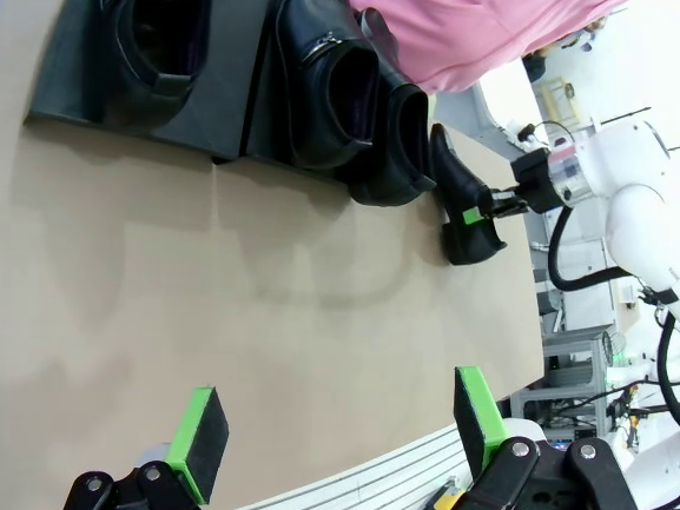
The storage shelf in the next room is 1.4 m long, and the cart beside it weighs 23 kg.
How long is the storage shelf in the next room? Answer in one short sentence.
The storage shelf is 1.4 m long.
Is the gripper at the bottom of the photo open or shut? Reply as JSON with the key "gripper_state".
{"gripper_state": "open"}
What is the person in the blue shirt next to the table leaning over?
The shirt is pink, not blue.
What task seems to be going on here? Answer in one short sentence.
A robot seems to be arranging black shoes on a table.
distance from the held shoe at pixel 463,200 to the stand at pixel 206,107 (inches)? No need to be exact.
19 inches
